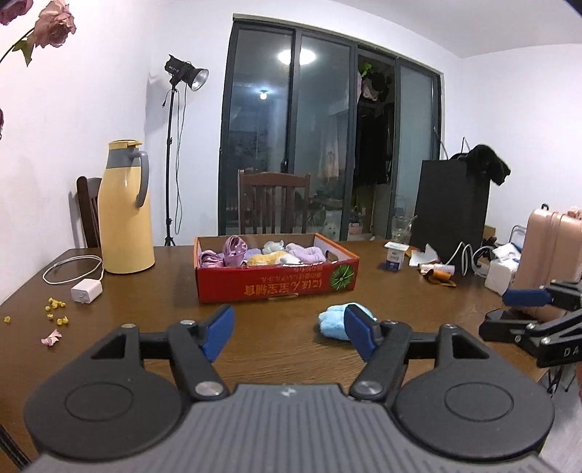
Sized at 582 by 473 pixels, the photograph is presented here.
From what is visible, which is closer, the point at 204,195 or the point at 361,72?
the point at 204,195

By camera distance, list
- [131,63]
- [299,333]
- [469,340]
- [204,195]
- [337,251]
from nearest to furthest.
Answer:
[469,340], [299,333], [337,251], [131,63], [204,195]

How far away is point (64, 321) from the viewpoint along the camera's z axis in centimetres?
32.8

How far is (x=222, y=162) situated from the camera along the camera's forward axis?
2109 mm

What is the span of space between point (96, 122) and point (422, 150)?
9.557 ft

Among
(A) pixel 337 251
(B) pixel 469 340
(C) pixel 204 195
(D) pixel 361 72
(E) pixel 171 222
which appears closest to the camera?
(B) pixel 469 340

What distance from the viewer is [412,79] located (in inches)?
92.03

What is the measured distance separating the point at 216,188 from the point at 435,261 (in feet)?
5.721

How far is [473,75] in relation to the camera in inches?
88.03

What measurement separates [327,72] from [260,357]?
2524 millimetres

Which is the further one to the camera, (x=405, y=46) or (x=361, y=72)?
(x=361, y=72)

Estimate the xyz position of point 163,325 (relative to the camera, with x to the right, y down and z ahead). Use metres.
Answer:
(-0.206, 0.133, 0.392)

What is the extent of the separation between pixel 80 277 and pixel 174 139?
1.572 m

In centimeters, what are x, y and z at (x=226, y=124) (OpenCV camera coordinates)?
(-51.3, -95.1, 199.6)

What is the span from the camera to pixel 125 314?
404mm

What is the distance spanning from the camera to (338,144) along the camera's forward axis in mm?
2370

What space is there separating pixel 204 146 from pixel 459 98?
9.596 feet

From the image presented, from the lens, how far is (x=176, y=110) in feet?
5.610

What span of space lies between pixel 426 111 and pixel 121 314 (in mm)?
3199

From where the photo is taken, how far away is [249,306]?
480mm

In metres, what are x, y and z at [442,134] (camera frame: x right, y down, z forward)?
(1.710, -1.224, 2.542)

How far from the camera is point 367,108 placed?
2681 mm

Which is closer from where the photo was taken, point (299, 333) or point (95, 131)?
point (299, 333)
